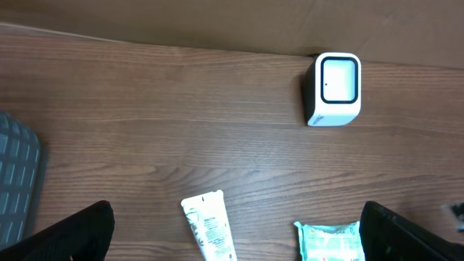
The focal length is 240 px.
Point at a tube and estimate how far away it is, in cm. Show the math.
Position in the image: (204, 206)
Endpoints: (192, 232), (228, 225)
Apparent size = sqrt((228 - 192)^2 + (232 - 225)^2) = 37 px
Actual size ≈ 6.0 cm
Depth = focal length * actual size / apparent size = 240 * 6.0 / 37 = 38.9 cm
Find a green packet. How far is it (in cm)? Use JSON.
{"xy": [329, 242], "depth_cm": 40.6}
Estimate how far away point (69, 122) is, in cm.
42.6
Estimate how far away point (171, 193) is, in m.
0.41
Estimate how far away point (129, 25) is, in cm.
46.6
